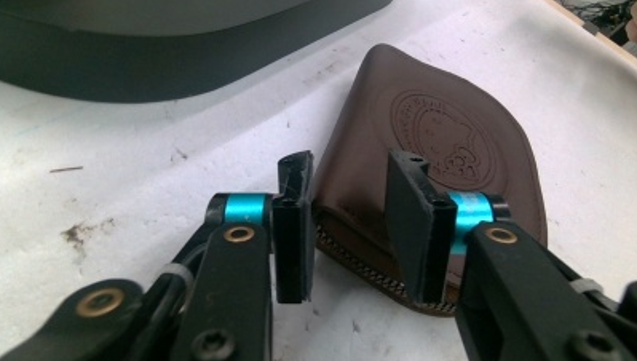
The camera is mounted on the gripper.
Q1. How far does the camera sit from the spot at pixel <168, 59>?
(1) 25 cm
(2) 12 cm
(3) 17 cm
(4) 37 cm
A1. 2

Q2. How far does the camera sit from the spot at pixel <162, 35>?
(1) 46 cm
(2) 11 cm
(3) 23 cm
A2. 2

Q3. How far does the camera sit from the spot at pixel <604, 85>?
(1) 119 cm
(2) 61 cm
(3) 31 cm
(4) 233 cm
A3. 3

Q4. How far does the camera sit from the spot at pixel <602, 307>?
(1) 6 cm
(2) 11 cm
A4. 1

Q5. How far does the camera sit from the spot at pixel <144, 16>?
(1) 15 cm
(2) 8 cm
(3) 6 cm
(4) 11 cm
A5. 1

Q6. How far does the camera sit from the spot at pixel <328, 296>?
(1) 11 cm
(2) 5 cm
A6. 1

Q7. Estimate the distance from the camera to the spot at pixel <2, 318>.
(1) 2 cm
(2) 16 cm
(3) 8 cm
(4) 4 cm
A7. 3

